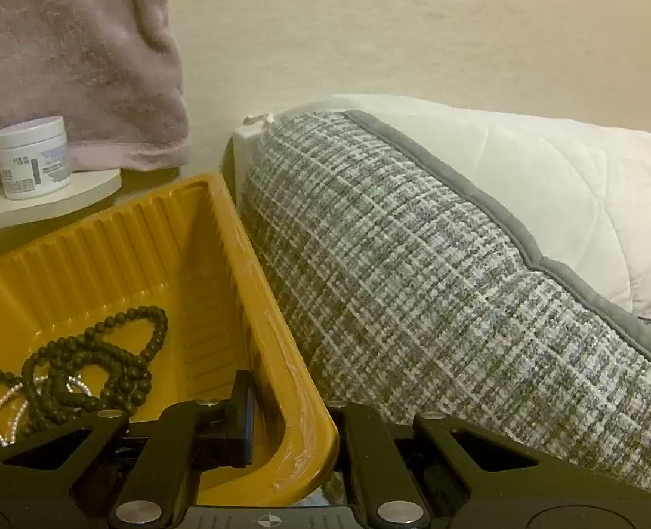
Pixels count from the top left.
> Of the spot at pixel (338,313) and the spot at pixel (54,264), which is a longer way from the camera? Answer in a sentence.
The spot at pixel (54,264) is further away.
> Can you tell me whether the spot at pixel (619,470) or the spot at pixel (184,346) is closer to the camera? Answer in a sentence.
The spot at pixel (619,470) is nearer the lens.
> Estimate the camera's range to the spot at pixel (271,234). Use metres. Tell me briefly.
Approximately 0.264 metres.
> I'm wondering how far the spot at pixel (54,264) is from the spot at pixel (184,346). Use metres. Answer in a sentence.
It's about 0.129 metres.
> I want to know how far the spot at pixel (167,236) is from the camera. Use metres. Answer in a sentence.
Its depth is about 0.303 metres.
